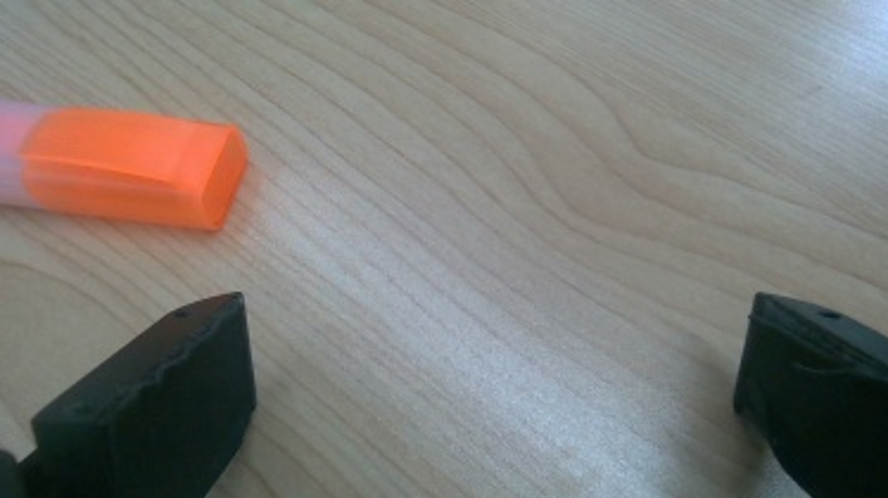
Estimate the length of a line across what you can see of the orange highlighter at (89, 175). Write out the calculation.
Actual size: about 2.3 cm
Edge pixels: (85, 215), (98, 109)
Size in the image = sqrt((98 - 85)^2 + (215 - 109)^2) = 107 px
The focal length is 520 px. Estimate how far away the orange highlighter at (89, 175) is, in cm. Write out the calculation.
Depth = focal length * actual size / size in the image = 520 * 2.3 / 107 = 11.2 cm
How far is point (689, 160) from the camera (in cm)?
12.3
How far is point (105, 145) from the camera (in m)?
0.108
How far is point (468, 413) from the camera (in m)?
0.096
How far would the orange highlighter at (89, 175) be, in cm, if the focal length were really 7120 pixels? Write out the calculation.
Depth = focal length * actual size / size in the image = 7120 * 2.3 / 107 = 153.0 cm
